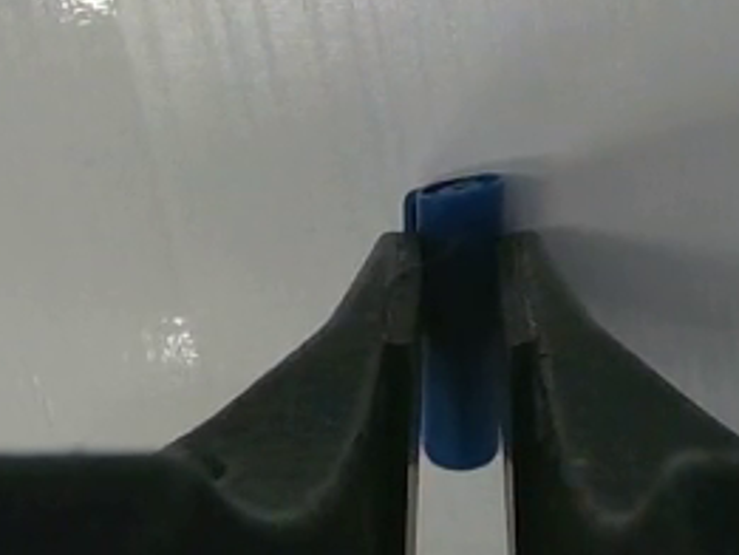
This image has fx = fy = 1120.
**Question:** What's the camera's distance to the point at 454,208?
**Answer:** 145 mm

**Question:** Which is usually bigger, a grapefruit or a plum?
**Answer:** A grapefruit

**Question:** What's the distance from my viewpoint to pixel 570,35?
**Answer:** 136 mm

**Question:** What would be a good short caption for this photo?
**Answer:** A dark gripper holds a small blue object over a pale, shiny surface.

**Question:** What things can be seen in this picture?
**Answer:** Two dark gripper fingers, a blue object, a pale surface

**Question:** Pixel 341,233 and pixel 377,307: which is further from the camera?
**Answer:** pixel 341,233

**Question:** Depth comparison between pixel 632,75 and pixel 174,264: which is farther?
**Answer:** pixel 174,264

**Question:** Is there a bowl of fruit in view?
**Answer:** No, there isn't.

